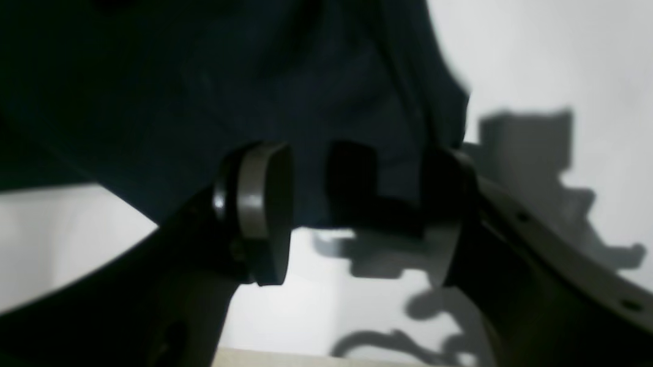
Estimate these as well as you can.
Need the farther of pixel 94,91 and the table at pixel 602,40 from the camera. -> Pixel 94,91 lies farther out.
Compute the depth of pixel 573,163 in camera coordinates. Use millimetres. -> The camera is 173 mm from pixel 573,163.
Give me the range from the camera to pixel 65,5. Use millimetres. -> I'd say 189 mm.
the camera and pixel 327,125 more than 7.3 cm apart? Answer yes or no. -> Yes.
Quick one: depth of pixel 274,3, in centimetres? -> 17.3 cm from the camera.
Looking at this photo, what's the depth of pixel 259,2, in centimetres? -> I'd estimate 17.5 cm.
